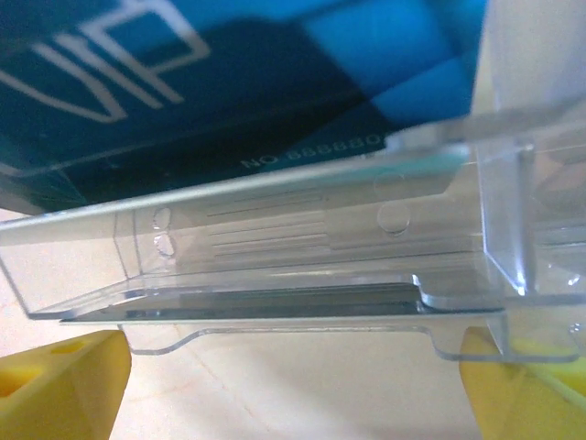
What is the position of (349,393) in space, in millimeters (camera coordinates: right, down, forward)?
(20, 59, 121)

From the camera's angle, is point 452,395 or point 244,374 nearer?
point 452,395

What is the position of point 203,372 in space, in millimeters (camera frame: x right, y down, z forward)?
(-34, 59, 139)

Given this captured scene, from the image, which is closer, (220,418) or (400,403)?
(400,403)

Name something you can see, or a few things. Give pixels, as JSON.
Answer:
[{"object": "clear plastic stand", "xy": [275, 261]}, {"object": "credit cards", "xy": [137, 110]}]

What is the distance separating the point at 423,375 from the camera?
110 millimetres

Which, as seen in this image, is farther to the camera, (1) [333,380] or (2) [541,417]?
(1) [333,380]

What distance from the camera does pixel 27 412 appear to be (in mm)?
61

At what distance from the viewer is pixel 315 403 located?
0.126 m

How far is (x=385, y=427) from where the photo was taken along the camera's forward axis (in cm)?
12.0

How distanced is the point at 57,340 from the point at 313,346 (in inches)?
4.99

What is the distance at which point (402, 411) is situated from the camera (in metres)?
0.116

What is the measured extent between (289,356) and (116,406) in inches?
2.18

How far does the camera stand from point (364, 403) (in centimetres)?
12.0

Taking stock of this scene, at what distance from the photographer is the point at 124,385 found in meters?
0.093

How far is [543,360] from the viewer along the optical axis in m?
0.074

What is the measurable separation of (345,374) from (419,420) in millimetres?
27

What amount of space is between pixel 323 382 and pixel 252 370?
0.088 feet
